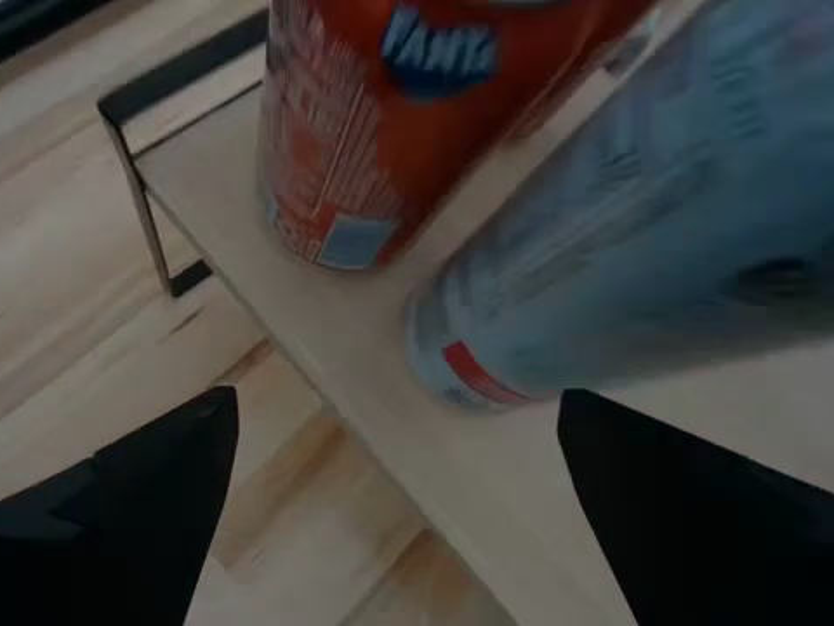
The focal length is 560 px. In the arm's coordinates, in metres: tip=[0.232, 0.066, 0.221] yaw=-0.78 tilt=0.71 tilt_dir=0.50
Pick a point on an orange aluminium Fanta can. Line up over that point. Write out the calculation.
Orange aluminium Fanta can: pixel (405, 79)
Spot straight below the gripper: (278, 478)
Gap right in the picture ≈ -0.007 m (as if seen from straight overhead; perspective puts the point's pixel right of the landing spot)
Gap up in the picture ≈ 0.055 m
Picture right, in the arm's axes = (cos(yaw), sin(yaw)) = (cos(-0.78), sin(-0.78)) = (0.711, -0.703)
Picture up, in the arm's axes = (-sin(yaw), cos(yaw)) = (0.703, 0.711)
Move = gap right · picture right + gap up · picture up = -0.007 · (0.711, -0.703) + 0.055 · (0.703, 0.711) = (0.034, 0.044) m
Goal = tip + move = (0.232, 0.066) + (0.034, 0.044) = (0.266, 0.110) m
Distance to move = √(0.034² + 0.044²) = 0.056 m
Already lined up (within 0.02 m)? 0.056 ≥ 0.02, so no
